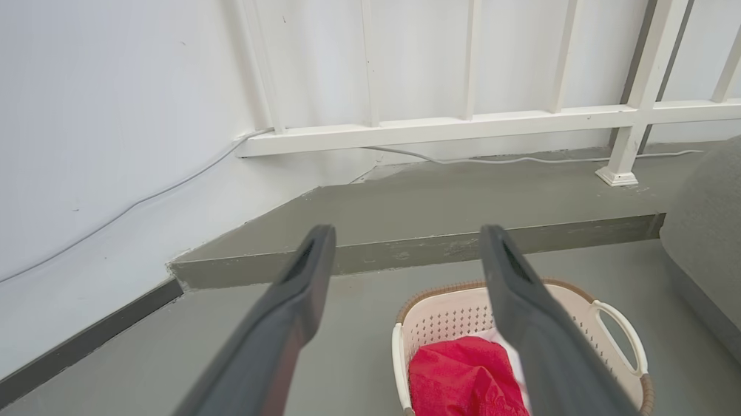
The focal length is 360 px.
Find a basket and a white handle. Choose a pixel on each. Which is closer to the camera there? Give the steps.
Basket: pixel (446, 313), depth ≈ 55.4 cm
White handle: pixel (400, 366), depth ≈ 42.1 cm
Comparison: 42.1 < 55.4
Closer to the camera: white handle
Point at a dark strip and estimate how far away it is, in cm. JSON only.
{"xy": [52, 363], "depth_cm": 59.6}
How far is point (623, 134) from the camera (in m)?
0.838
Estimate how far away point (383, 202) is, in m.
0.869
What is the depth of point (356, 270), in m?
0.771
